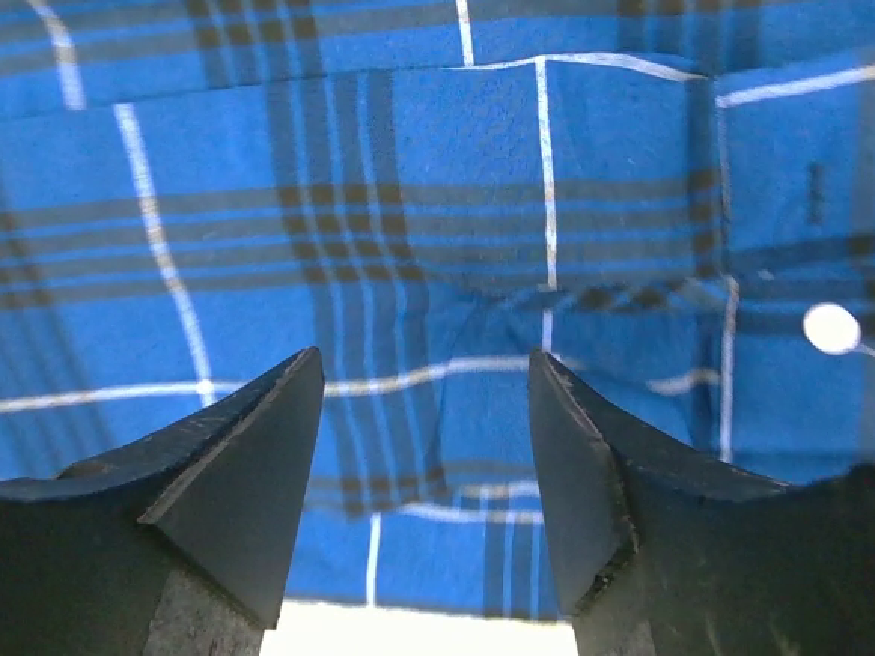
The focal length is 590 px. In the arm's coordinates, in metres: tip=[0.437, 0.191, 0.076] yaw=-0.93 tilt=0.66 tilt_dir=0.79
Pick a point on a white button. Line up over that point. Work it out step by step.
White button: at (832, 328)
Going straight down, the gripper lands at: (443, 319)
Gap right in the picture ~ 0.113 m
Gap up in the picture ~ 0.003 m
Picture right, in the arm's axes = (cos(yaw), sin(yaw)) = (cos(-0.93), sin(-0.93)) = (0.598, -0.802)
Picture up, in the arm's axes = (-sin(yaw), cos(yaw)) = (0.802, 0.598)
Move = gap right * picture right + gap up * picture up = 0.113 * (0.598, -0.802) + 0.003 * (0.802, 0.598) = (0.070, -0.089) m
New position = tip + move = (0.437, 0.191) + (0.070, -0.089) = (0.507, 0.102) m
Distance to move = sqrt(0.070**2 + (-0.089)**2) = 0.113 m
Lined up before moving (within 0.02 m)? 0.113 >= 0.02, so no
